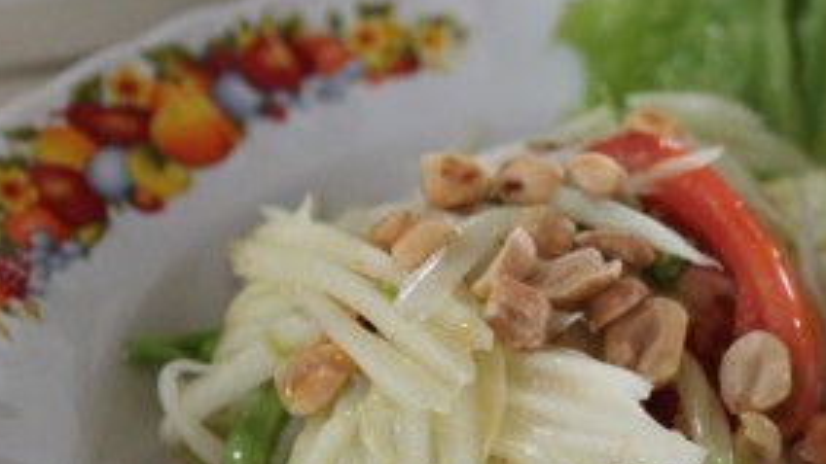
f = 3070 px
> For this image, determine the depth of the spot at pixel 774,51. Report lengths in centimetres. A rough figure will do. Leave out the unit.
50
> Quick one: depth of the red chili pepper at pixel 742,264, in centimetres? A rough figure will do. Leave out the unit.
43
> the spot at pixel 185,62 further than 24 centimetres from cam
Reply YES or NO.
YES
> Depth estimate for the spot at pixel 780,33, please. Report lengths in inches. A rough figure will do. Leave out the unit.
20
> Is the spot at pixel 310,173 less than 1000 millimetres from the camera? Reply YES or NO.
YES
